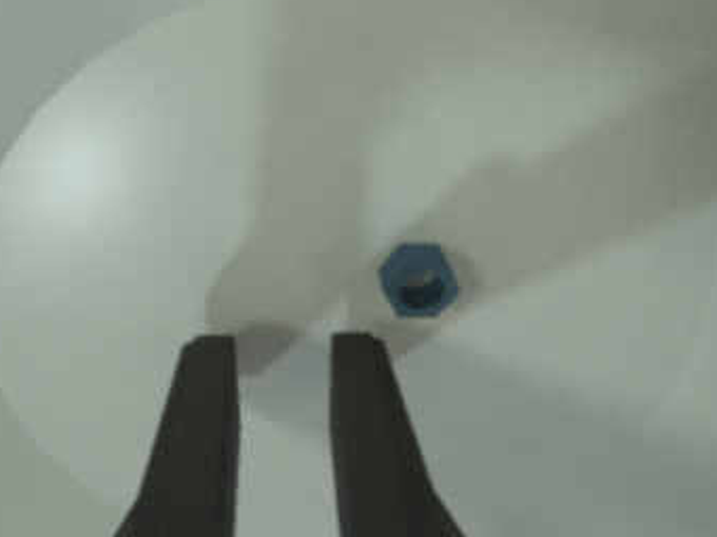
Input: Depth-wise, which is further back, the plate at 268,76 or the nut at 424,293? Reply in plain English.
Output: Between the plate at 268,76 and the nut at 424,293, the object deeper in the scene is the nut.
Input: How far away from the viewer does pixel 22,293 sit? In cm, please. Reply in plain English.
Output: Along the camera's viewing axis, pixel 22,293 is 9.0 cm out.
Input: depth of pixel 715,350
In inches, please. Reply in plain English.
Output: From where the picture was taken, pixel 715,350 is about 4.3 in away.
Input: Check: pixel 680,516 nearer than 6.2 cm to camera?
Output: No
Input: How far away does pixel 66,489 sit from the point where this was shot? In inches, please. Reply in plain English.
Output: The range from the camera to pixel 66,489 is 4.5 in.
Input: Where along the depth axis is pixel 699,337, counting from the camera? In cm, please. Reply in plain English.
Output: The estimated depth of pixel 699,337 from the camera is 10.9 cm.
